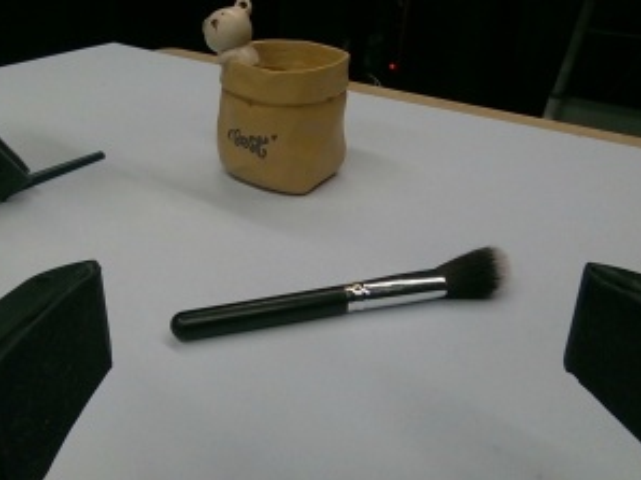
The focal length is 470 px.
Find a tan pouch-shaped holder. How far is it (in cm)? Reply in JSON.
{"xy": [280, 134], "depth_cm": 27.1}
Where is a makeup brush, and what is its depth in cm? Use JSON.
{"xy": [467, 278], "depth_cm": 20.6}
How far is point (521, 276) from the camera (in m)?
0.229
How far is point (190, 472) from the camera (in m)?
0.148
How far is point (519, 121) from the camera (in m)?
0.438
